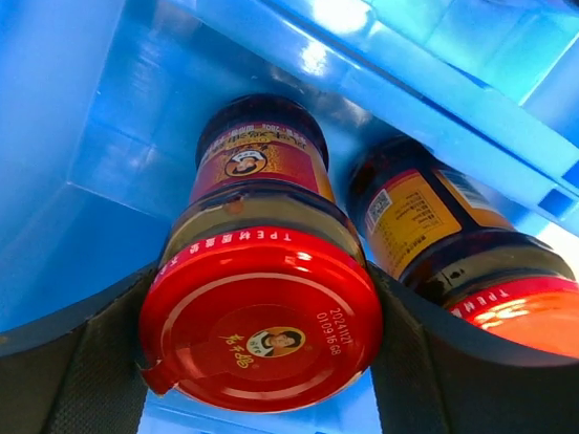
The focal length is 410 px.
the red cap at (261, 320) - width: 6 cm
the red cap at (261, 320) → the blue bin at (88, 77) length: 15 cm
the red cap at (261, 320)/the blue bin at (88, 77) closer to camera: the red cap
